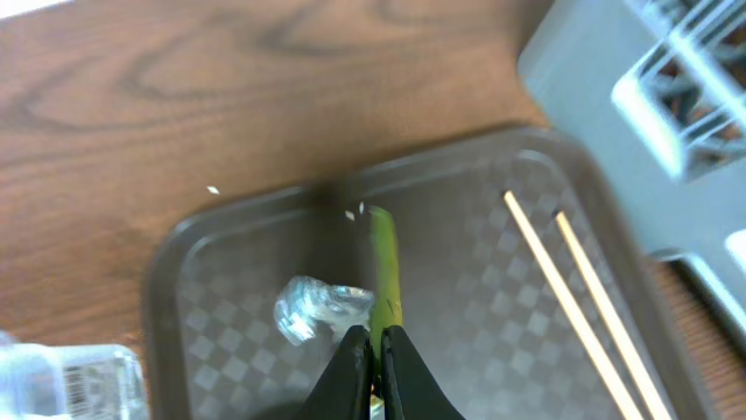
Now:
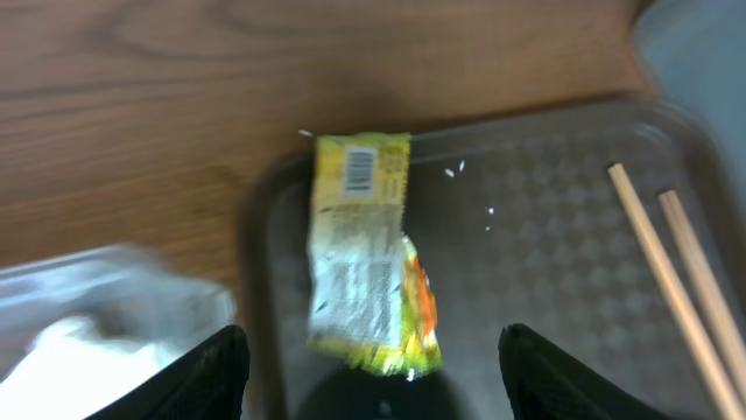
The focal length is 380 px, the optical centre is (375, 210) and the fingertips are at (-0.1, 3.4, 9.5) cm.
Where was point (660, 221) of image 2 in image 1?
[557, 242]
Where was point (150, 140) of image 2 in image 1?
[65, 209]
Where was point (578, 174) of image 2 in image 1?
[476, 204]
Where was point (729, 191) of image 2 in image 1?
[614, 209]
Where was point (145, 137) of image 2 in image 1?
[59, 206]
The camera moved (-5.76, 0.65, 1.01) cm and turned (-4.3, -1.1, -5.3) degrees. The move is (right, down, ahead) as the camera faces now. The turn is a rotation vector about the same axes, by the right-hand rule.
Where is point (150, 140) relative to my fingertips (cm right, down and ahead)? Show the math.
Match in image 1: (65, 209)
Lens distortion: small
With the camera's turn undone = (65, 209) rotated by (4.3, 1.1, 5.3) degrees = (78, 153)
Parallax in x = 78 - 150 = -72 px
Pixels from centre = 78 - 375 = -297 px
Depth = (focal length × move right - pixels from centre × move ahead) / parallax = (380 × (-5.76) - (-297) × 1.01) / (-72) = (-2188.8 - (-299.97)) / (-72) = -1888.83 / (-72) = 26.2 cm
Right of the camera ≈ -15.7 cm
Down from the camera ≈ -4.9 cm
Offset = (right, down, depth) - fingertips = (-15.7, -4.9, 26.2) - (-0.1, 3.4, 9.5) = (-15.6, -8.3, 16.7) cm
Between the fingers? no
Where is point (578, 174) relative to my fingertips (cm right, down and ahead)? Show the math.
Match in image 1: (476, 204)
Lens distortion: small
With the camera's turn undone = (476, 204) rotated by (4.3, 1.1, 5.3) degrees = (486, 185)
Parallax in x = 486 - 578 = -92 px
Pixels from centre = 486 - 375 = 111 px
Depth = (focal length × move right - pixels from centre × move ahead) / parallax = (380 × (-5.76) - 111 × 1.01) / (-92) = (-2188.8 - 112.11) / (-92) = -2300.91 / (-92) = 25.0 cm
Right of the camera = (x - centre x) × depth / focal length = (578 - 375) × 25.0 / 380 = 13.4 cm
Down from the camera = (y - centre y) × depth / focal length = (174 - 210) × 25.0 / 380 = -2.4 cm
Offset = (right, down, depth) - fingertips = (13.4, -2.4, 25.0) - (-0.1, 3.4, 9.5) = (13.5, -5.8, 15.5) cm
Between the fingers? no
